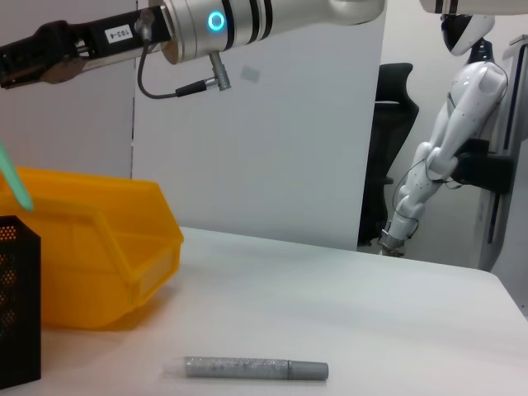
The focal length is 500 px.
Prompt: Distance of the yellow trash can from the lens?
Response: Approx. 431mm

Prompt: Distance of the pen holder from the lens?
Response: Approx. 354mm

Prompt: Distance of the glue stick from the lens?
Response: Approx. 395mm

Prompt: Check the length of the glue stick.
Response: Approx. 130mm

